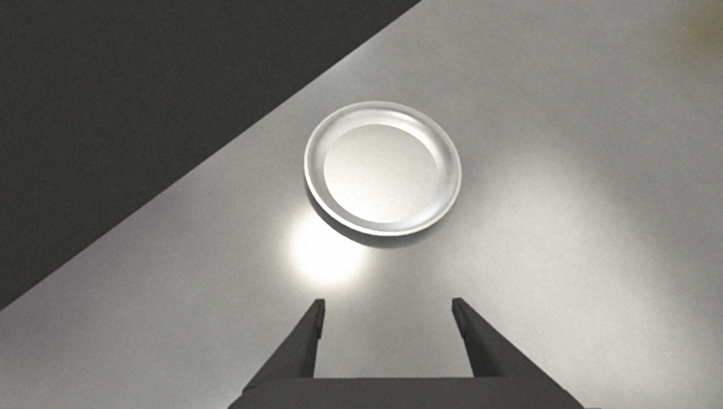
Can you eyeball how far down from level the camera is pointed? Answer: around 63 degrees
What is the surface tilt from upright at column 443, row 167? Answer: around 66 degrees
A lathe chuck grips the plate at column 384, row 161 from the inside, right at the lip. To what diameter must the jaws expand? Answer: around 177mm
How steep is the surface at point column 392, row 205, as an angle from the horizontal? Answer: around 0 degrees
